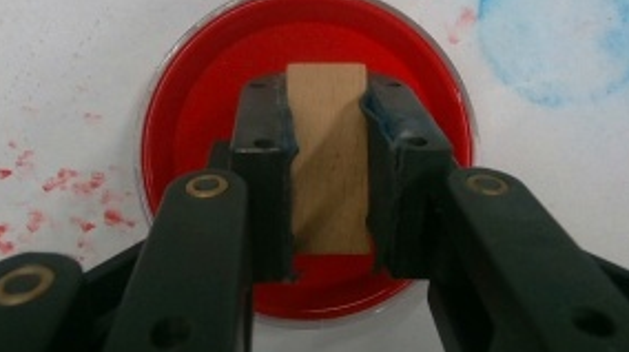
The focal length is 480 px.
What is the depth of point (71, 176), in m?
0.125
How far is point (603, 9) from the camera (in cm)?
12.6
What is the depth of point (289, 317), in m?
0.107
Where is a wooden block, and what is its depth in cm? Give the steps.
Pixel: (324, 85)
Opposite edges: (326, 64), (329, 252)
Span in pixels = sqrt((329 - 326)^2 + (252 - 64)^2) = 188 px
Physical span: about 3.9 cm
Depth = focal length * physical span / span in pixels = 480 * 3.9 / 188 = 10.0 cm
